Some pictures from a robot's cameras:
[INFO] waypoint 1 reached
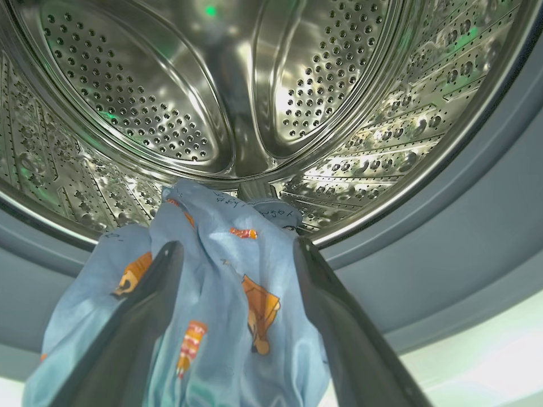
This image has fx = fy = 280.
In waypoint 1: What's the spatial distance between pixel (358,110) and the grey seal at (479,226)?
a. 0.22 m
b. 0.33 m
b
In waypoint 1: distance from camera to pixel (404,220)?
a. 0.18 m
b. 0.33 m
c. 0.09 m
a
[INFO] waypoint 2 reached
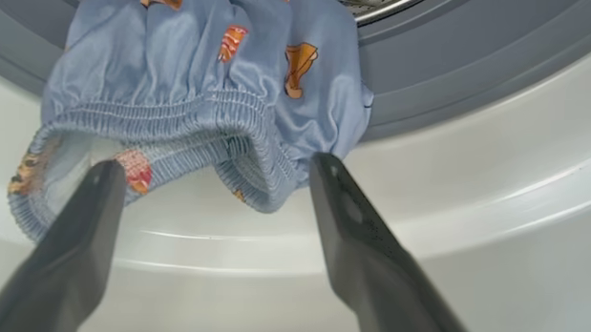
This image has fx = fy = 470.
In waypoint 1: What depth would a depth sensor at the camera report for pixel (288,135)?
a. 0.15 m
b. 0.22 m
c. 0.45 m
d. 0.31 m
c
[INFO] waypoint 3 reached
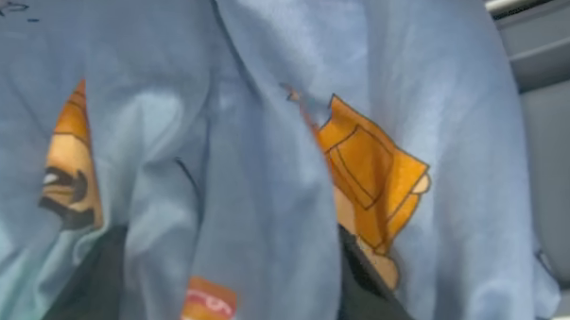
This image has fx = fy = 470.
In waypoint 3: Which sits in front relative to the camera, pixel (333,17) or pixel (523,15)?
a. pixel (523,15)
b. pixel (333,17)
b
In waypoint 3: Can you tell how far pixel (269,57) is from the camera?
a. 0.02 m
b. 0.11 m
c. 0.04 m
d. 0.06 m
b
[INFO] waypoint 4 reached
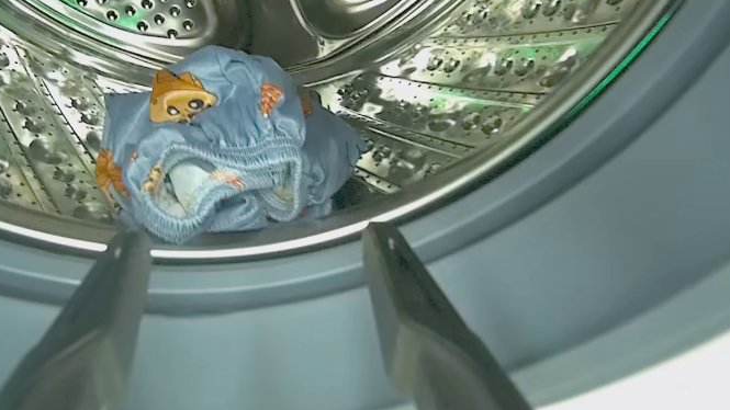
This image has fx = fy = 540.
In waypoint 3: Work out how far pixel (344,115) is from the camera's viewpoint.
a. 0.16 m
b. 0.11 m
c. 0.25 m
b
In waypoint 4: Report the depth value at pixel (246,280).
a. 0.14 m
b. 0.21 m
b
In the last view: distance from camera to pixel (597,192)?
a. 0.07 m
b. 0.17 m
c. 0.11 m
b
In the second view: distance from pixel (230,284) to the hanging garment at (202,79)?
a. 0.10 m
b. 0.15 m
b
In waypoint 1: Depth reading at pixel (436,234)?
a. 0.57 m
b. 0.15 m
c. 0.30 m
b
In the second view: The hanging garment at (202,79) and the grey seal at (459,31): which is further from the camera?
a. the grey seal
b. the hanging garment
a
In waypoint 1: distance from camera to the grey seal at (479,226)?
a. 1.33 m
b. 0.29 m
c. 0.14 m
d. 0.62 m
c
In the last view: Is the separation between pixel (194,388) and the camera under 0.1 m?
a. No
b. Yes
a
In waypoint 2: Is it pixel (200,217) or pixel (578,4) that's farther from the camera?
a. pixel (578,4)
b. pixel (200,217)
b
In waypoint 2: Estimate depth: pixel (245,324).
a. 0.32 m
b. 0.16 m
a
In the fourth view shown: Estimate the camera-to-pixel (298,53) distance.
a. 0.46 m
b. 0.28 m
a
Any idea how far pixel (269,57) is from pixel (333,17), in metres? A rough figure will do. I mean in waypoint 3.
0.02 m.
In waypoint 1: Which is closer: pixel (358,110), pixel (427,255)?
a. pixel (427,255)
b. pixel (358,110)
a
